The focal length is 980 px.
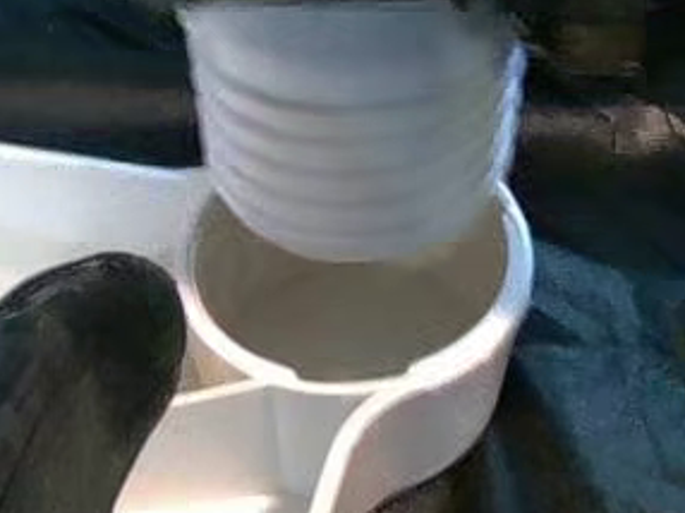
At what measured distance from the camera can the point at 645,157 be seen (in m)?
0.18

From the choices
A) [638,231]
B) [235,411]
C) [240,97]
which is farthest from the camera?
[638,231]

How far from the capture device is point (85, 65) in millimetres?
199

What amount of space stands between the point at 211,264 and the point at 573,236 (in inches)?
2.64

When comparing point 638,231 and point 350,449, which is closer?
point 350,449

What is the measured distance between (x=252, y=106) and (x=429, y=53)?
2.2 cm

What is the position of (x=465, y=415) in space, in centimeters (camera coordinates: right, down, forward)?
(1.9, 2.4, 14.5)

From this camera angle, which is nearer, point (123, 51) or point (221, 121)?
point (221, 121)

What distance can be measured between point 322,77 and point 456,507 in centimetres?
7.7

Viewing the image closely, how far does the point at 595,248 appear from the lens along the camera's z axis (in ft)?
0.57

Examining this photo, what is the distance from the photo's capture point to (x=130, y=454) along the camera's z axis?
0.09m

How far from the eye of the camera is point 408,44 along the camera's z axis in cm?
9.3

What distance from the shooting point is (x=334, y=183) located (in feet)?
0.38

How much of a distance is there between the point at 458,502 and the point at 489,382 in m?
0.02

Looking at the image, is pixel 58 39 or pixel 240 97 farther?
pixel 58 39

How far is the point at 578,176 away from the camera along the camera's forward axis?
0.591 feet

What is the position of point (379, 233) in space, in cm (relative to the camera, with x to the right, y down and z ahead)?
(0.5, -0.3, 12.5)

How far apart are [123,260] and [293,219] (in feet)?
0.11

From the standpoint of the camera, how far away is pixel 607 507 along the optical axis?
144 mm

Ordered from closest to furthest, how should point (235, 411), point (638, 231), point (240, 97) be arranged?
point (240, 97)
point (235, 411)
point (638, 231)

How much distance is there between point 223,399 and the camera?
135 mm

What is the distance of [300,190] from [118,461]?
43 millimetres

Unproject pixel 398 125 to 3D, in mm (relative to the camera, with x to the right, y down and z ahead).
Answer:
(6, -15, 107)
